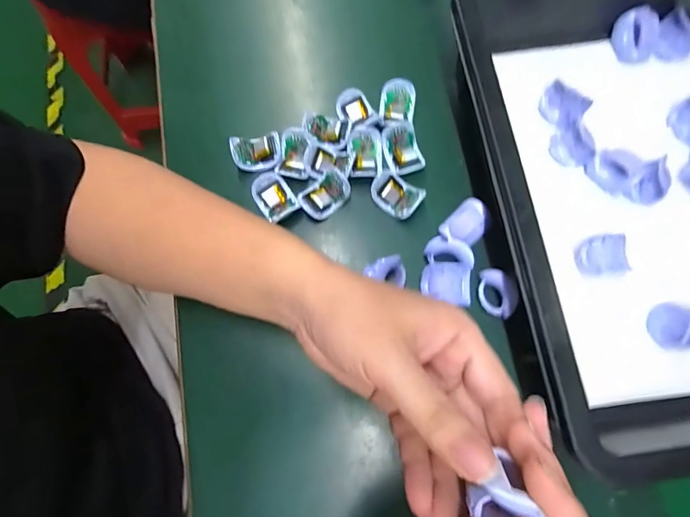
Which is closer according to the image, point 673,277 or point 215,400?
point 673,277

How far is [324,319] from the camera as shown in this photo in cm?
21.6

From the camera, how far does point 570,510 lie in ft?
0.519

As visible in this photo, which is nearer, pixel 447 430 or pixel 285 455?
pixel 447 430

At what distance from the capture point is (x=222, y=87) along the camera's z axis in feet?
2.798

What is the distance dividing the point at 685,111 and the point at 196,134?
0.877 metres

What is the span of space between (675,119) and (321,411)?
0.433 meters

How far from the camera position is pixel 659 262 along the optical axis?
1.090 feet

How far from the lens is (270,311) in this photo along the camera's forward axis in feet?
0.844

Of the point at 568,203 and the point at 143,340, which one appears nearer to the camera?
the point at 568,203

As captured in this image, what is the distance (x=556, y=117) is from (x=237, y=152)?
281 millimetres

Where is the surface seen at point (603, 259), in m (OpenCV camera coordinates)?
(0.194, 0.001, 0.298)

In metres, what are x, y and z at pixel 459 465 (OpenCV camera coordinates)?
(0.051, 0.093, 0.178)

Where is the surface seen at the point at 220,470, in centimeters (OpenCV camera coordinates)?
(-12.7, 21.6, 40.4)

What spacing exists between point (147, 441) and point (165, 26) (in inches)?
27.99

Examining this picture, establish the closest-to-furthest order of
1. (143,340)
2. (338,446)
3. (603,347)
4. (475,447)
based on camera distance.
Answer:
(475,447) → (603,347) → (338,446) → (143,340)

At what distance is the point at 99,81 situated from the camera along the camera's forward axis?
0.977m

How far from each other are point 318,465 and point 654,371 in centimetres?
30.7

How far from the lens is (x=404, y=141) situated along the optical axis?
348mm

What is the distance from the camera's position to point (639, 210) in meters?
0.341

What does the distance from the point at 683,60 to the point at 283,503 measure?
21.73 inches

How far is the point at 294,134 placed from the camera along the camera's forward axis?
0.344 m

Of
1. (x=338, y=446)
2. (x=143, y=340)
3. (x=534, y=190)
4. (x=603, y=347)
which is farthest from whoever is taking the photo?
(x=143, y=340)
